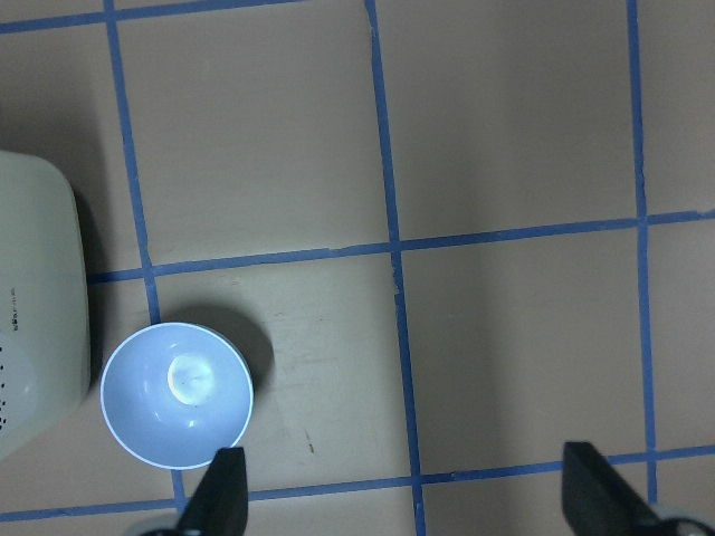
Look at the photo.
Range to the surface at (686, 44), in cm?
Approximately 47.0 cm.

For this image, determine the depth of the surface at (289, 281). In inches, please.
20.5 in or so.

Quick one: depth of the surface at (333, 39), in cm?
Somewhere near 47.9 cm.

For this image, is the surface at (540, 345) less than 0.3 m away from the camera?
no

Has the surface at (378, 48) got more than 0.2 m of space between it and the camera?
yes

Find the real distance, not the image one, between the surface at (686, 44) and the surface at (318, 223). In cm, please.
About 37.3 cm apart.

